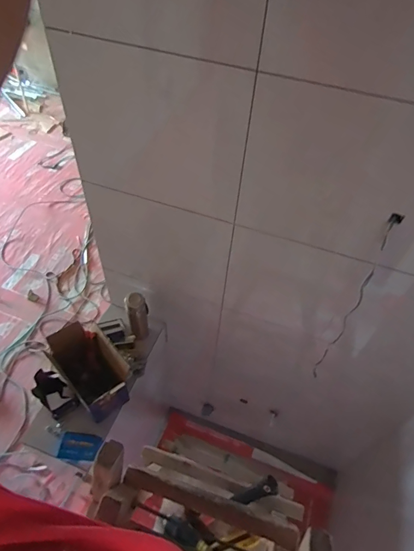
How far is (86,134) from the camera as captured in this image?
3.570ft

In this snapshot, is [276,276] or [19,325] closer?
[276,276]

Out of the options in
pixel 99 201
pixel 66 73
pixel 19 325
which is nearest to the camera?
pixel 66 73

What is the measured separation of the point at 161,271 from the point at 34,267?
150.9cm

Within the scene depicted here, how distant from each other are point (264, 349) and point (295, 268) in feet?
1.516

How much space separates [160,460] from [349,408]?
1.239 meters

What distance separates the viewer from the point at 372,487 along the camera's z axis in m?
1.544

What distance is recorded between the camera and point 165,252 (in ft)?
5.236

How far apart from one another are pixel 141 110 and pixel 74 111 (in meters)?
0.245

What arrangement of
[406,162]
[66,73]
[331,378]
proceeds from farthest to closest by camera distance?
[331,378]
[406,162]
[66,73]

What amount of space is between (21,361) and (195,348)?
1.100 meters

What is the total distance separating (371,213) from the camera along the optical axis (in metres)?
1.833

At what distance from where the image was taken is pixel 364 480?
160.5 cm

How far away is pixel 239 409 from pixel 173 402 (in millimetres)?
356

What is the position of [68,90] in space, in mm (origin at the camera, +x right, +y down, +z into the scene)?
(-356, -475, 960)

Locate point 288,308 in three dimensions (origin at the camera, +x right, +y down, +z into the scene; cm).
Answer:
(41.7, 17.0, 192.0)

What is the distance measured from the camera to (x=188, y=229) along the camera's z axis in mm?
1575

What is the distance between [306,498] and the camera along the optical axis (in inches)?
76.90

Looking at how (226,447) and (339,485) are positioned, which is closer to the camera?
(339,485)

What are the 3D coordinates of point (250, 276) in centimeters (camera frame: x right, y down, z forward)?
(22.2, 0.7, 189.1)

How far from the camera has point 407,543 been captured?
1125mm

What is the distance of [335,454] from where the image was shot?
1829 mm

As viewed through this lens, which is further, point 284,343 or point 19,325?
point 19,325
